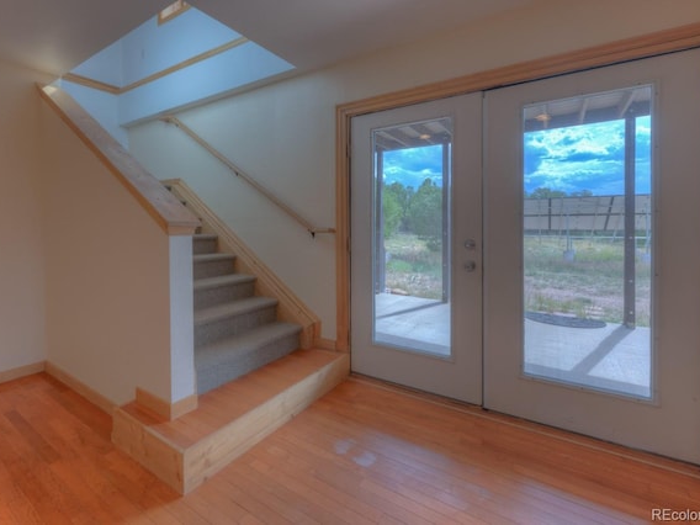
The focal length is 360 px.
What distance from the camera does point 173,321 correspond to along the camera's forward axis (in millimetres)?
1716

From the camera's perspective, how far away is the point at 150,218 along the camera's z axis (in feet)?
5.68

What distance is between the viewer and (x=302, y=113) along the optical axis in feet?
9.22

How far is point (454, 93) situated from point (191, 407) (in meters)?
2.31

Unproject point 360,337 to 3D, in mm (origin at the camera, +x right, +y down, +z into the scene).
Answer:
(72, 546, 2665)

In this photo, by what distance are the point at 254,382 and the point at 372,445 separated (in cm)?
79

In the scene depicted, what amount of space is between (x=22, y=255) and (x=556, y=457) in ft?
12.0

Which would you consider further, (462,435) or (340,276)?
(340,276)

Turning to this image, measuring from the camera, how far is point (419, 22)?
213 centimetres

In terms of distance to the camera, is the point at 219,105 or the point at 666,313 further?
the point at 219,105

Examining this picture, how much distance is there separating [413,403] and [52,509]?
1850 millimetres

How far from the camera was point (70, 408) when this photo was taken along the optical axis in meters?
2.17

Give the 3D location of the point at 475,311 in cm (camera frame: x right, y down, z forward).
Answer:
(75, 30, 224)

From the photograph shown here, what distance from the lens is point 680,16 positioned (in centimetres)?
170

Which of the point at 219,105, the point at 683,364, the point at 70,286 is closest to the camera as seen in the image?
the point at 683,364

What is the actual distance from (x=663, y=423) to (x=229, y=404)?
2151mm

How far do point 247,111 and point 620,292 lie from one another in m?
2.95

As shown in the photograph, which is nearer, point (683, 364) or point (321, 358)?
point (683, 364)

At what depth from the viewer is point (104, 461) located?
67.0 inches

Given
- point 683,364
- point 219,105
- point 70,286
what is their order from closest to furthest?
1. point 683,364
2. point 70,286
3. point 219,105

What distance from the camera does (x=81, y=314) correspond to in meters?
2.32

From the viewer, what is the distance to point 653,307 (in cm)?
182

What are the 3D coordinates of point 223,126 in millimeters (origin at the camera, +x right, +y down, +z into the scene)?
(-1158, -1242, 3274)
